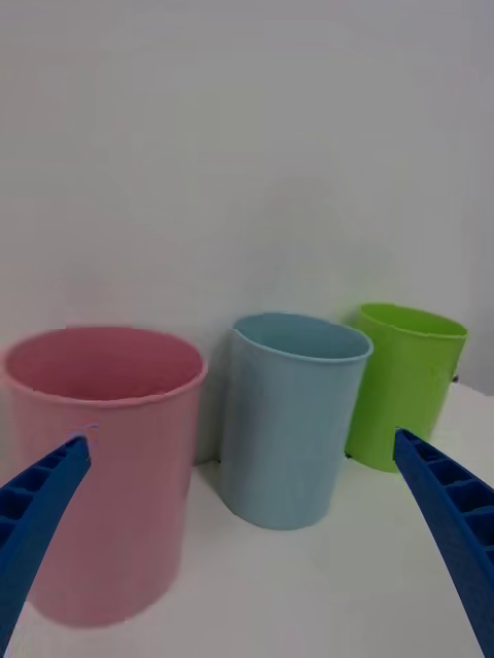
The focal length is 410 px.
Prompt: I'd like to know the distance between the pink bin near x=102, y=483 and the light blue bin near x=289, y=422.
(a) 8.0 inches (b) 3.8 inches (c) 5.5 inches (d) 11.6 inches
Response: a

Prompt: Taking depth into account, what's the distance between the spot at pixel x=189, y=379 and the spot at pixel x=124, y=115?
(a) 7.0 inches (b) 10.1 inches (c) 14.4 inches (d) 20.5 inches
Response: b

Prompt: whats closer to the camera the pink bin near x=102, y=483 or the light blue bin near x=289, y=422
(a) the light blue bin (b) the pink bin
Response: b

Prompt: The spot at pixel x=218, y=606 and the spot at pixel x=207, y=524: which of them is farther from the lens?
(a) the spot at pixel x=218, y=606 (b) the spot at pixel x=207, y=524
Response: b

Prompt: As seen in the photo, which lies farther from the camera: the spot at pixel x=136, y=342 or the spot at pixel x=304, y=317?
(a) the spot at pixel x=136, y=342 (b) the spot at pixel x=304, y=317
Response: b

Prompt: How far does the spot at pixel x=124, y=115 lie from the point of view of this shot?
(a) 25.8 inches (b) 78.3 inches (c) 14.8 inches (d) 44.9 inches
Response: c

